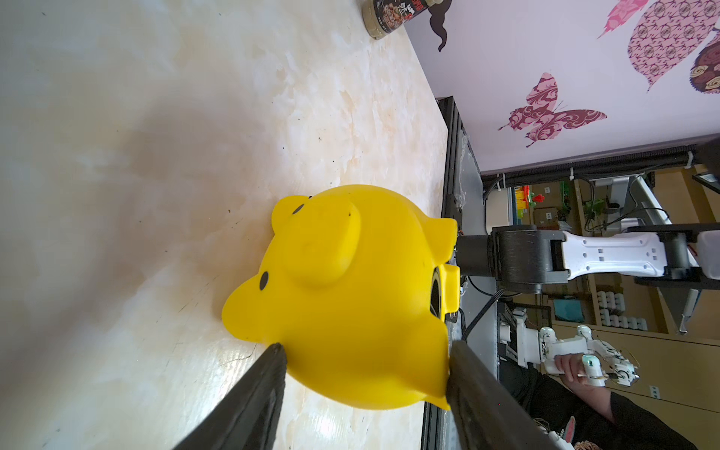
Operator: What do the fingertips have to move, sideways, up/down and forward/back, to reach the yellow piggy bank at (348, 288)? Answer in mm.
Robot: 5 mm to the left, then 20 mm up, then 14 mm forward
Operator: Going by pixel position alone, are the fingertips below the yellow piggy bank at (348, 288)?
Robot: yes
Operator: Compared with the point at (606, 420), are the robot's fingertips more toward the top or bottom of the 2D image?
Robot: top
